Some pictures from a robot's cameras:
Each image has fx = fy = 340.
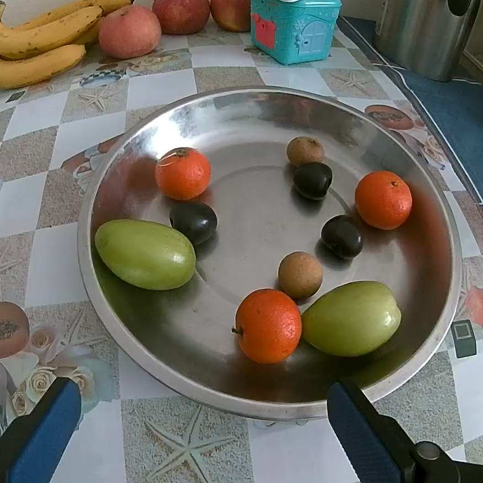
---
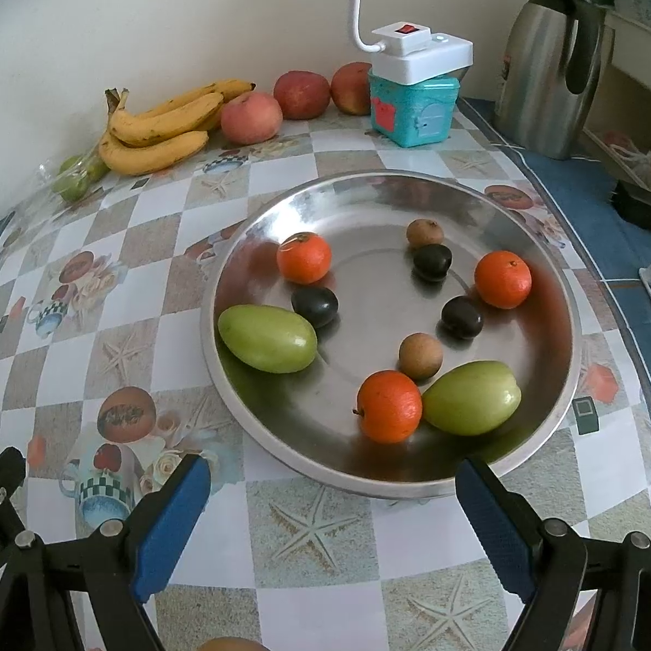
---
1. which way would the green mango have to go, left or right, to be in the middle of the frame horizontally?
Left
